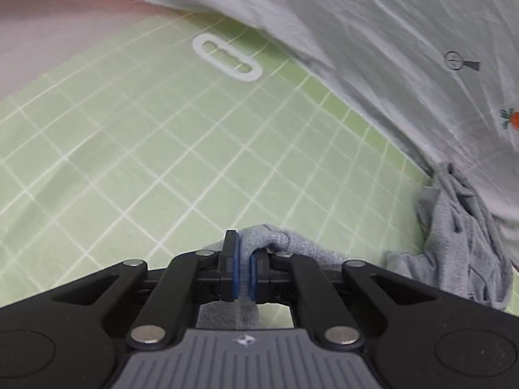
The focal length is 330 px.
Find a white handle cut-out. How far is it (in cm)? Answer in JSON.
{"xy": [226, 56], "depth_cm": 41.2}
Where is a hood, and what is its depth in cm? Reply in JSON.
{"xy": [461, 236], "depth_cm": 33.5}
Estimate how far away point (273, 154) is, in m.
0.354
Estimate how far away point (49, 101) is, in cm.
28.0
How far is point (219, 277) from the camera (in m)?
0.097
